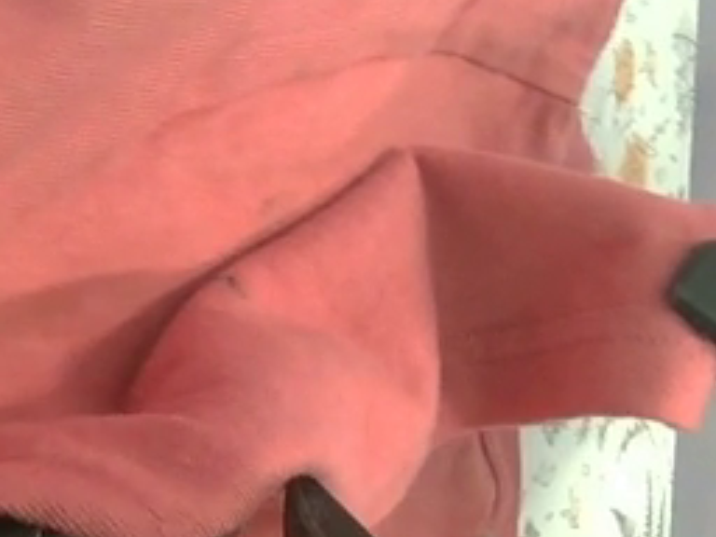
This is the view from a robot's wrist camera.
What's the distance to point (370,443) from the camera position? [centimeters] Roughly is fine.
18 centimeters

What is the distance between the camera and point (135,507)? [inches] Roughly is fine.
5 inches

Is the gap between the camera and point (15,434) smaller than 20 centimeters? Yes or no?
yes

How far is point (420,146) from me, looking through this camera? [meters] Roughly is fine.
0.22 meters

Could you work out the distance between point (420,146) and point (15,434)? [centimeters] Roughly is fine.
11 centimeters

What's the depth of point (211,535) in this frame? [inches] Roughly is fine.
5 inches

